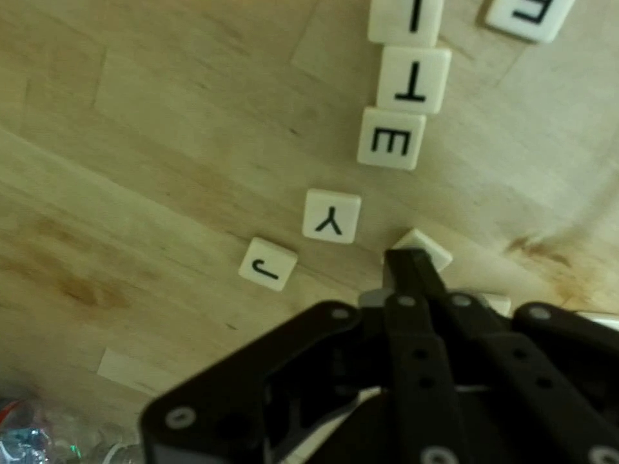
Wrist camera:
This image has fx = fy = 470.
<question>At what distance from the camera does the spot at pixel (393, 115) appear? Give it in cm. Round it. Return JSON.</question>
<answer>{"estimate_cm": 14}</answer>
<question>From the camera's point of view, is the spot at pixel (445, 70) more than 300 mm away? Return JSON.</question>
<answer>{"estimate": false}</answer>
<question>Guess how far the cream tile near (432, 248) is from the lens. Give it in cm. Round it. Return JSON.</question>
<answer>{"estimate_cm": 17}</answer>
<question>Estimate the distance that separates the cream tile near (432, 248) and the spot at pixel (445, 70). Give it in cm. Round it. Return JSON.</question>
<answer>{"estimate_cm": 6}</answer>
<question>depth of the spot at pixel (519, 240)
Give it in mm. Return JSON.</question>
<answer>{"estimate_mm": 165}</answer>
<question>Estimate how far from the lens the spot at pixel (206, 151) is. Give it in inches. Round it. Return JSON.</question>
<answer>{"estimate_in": 6}</answer>
